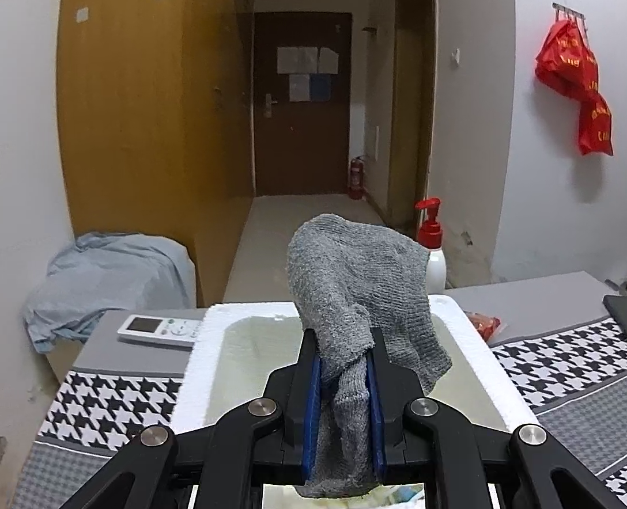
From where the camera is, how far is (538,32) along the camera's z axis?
1013 mm

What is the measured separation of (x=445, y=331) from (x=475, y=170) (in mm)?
1534

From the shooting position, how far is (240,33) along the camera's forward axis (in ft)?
7.96

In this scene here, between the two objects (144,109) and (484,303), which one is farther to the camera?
(144,109)

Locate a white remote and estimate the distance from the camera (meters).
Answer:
(158,330), 0.456 meters

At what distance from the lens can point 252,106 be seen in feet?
11.63

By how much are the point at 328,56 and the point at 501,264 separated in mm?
2990

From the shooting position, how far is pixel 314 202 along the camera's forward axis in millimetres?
3716

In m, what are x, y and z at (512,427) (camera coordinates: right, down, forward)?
(0.093, 0.085, 0.136)

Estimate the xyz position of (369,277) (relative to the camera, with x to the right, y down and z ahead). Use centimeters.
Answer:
(2.1, 0.9, 13.5)

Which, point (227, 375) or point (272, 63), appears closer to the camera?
point (227, 375)

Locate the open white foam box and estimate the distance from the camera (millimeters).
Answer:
(201,365), 191 millimeters

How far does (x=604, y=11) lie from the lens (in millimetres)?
938

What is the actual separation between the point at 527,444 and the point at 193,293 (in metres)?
1.44

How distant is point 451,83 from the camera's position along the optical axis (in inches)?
64.77

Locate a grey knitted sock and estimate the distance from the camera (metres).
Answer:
(363, 284), 0.132 metres

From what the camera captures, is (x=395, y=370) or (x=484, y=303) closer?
(x=395, y=370)

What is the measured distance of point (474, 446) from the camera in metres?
0.06

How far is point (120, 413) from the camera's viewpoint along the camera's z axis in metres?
0.33

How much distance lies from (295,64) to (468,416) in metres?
3.85
